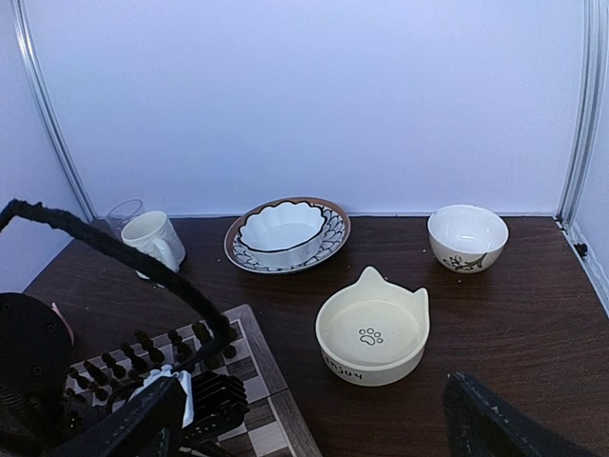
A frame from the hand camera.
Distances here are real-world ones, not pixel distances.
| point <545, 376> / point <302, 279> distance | 35.7 cm. |
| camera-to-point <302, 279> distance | 47.4 cm. |
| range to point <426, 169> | 54.7 cm. |
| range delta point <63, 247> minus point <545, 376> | 44.5 cm. |
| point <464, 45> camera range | 41.4 cm. |
